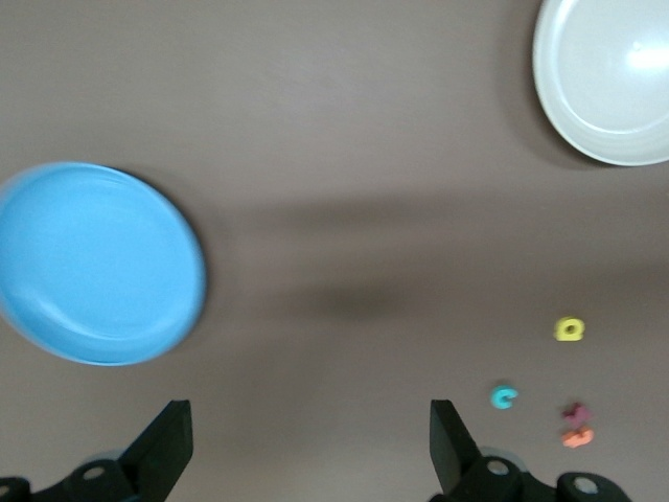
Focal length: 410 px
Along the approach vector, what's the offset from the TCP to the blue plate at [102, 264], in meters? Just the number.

0.233

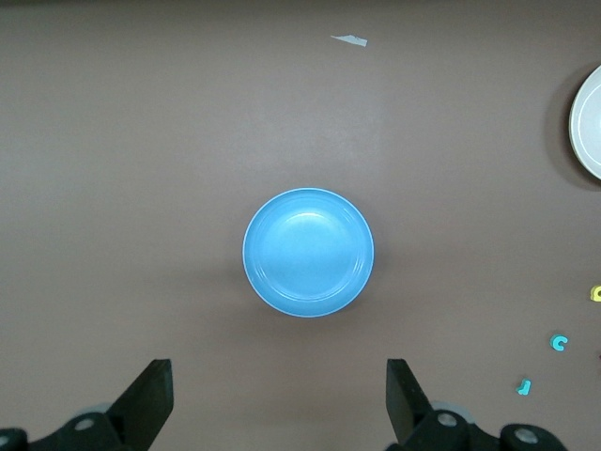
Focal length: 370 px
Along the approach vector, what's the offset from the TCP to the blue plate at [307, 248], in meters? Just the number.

0.402

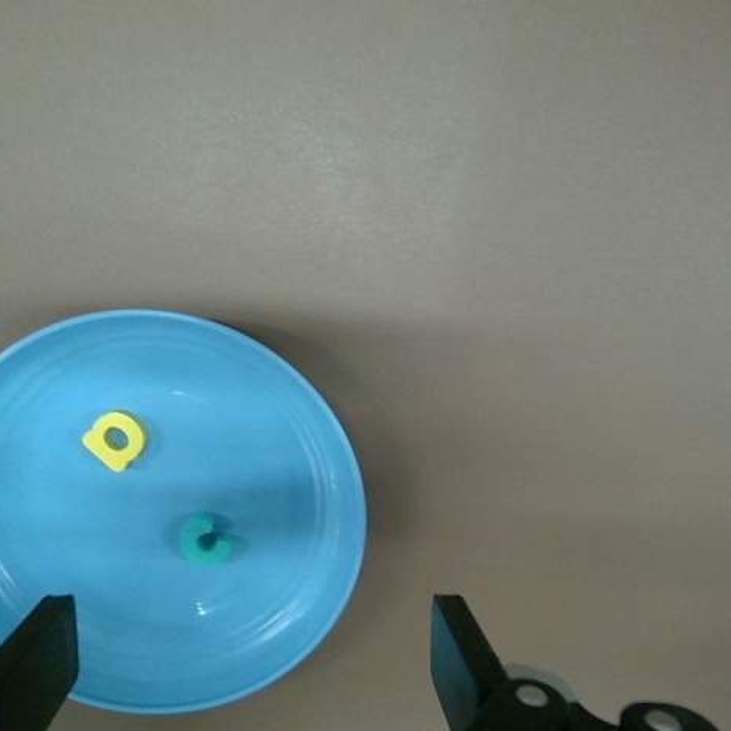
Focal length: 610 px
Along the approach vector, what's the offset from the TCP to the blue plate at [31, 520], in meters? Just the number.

0.122

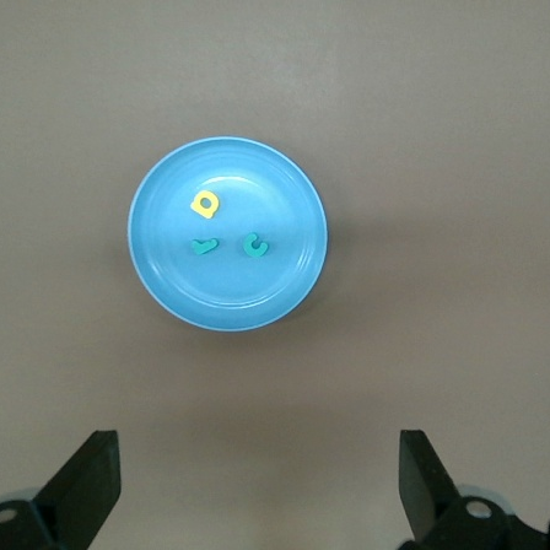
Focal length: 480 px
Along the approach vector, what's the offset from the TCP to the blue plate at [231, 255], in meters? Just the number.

0.337

